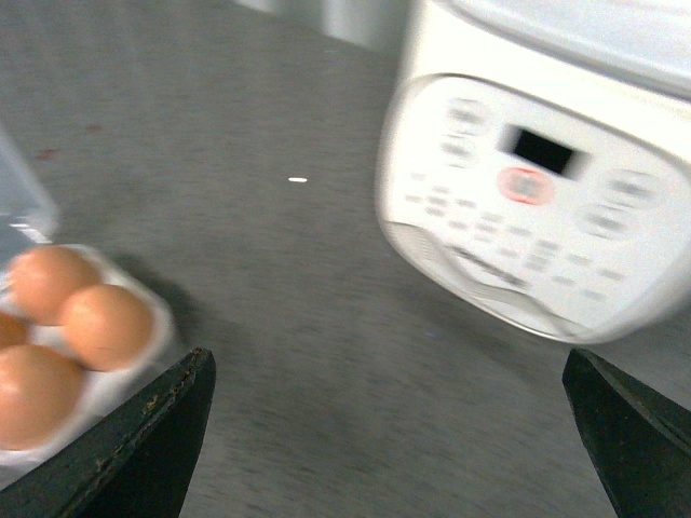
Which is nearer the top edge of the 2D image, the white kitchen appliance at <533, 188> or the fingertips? The white kitchen appliance at <533, 188> is closer to the top edge than the fingertips.
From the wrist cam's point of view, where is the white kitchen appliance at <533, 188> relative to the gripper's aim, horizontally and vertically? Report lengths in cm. Translate 7.3 cm right and 0.5 cm up.
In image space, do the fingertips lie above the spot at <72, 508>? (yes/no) Yes.
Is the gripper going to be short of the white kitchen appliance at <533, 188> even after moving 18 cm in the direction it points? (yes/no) no
